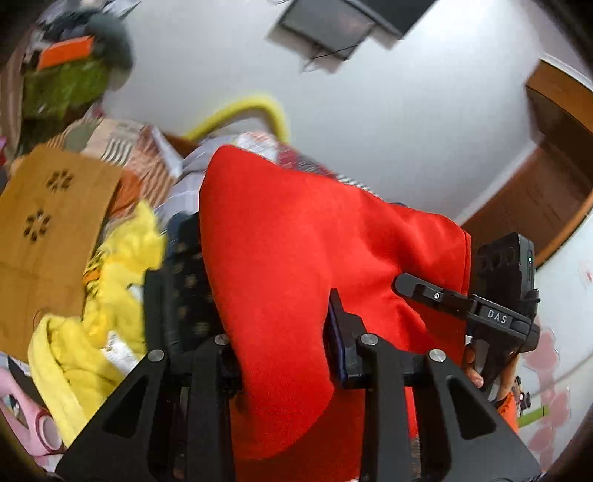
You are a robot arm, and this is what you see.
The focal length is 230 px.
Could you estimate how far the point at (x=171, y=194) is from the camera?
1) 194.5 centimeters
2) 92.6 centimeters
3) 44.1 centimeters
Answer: 3)
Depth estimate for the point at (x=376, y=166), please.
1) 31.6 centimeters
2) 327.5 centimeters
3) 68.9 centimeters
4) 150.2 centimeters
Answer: 4)
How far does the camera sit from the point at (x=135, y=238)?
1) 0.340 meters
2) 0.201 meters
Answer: 1)
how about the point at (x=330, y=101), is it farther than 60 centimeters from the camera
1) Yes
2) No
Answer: 1)
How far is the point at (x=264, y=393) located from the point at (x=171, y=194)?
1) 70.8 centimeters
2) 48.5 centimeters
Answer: 2)
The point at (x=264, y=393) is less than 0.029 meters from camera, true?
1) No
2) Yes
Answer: 1)
